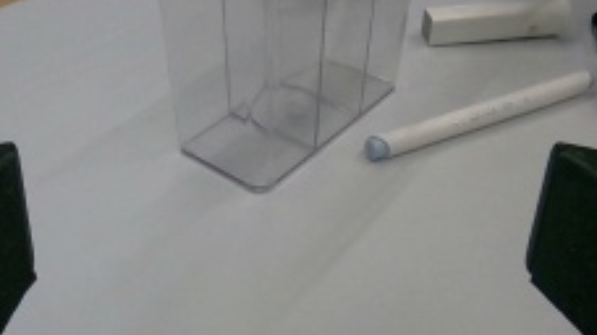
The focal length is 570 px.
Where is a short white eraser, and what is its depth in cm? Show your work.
Position in the image: (538, 17)
Edges: (422, 26), (568, 15)
Apparent span = √((568 - 422)² + (26 - 15)²) = 146 px
Real span ≈ 9.2 cm
Depth = focal length · real span / apparent span = 570 · 9.2 / 146 = 35.9 cm
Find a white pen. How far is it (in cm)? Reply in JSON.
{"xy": [545, 95], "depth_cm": 30.9}
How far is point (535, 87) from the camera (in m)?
0.310
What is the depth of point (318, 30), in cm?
24.4
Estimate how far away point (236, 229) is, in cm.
25.5
